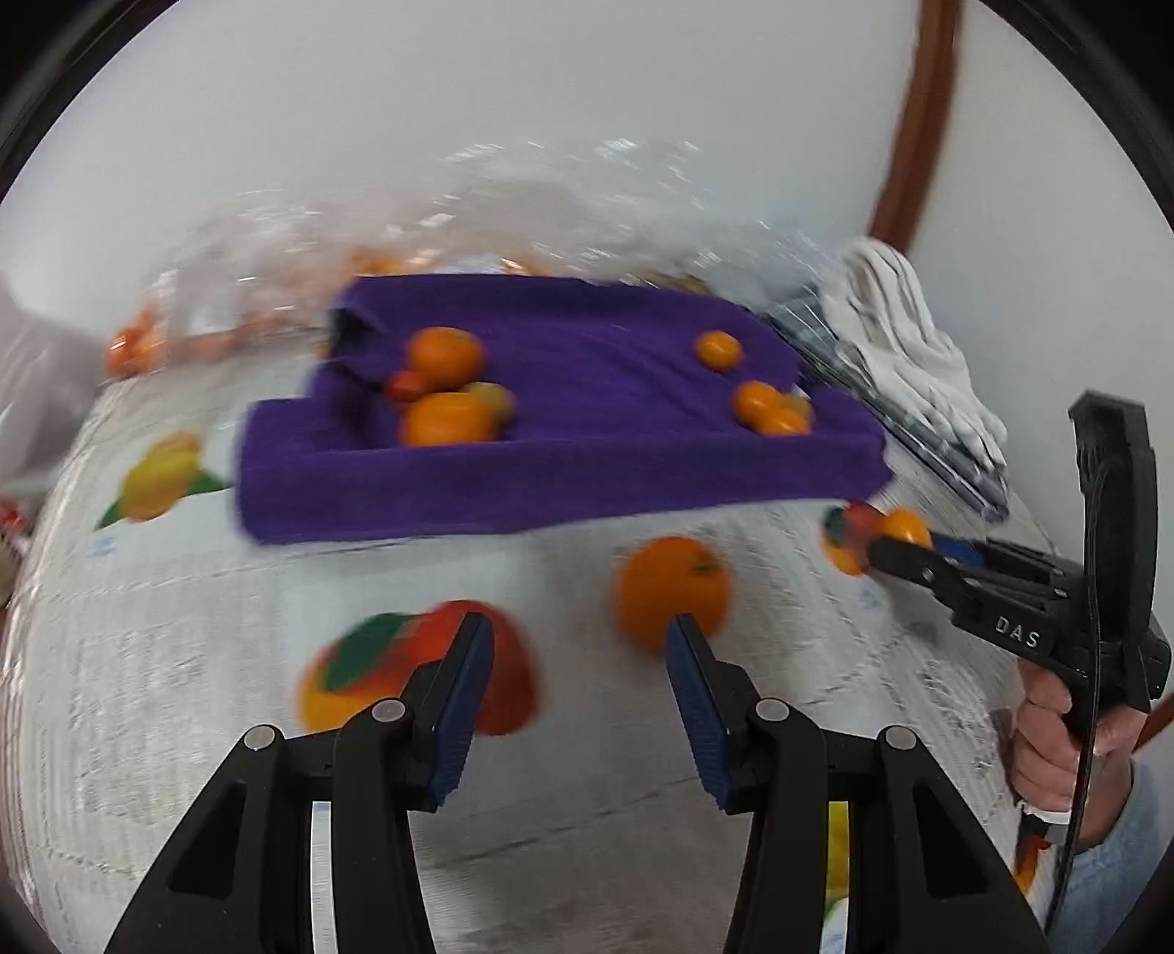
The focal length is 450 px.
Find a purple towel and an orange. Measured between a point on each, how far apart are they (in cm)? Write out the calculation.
Purple towel: at (572, 362), depth ≈ 28.7 cm
Orange: at (674, 574), depth ≈ 14.6 cm
Offset across the image ≈ 12.4 cm
Depth offset = 28.7 − 14.6 = 14.1 cm
Distance = √(offset across the image² + depth offset²) = √(12.4² + 14.1²) = 18.8 cm
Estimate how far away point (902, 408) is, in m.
0.33
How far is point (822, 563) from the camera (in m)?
0.21
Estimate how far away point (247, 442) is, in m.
0.14
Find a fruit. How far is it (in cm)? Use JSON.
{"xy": [450, 415], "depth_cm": 18.0}
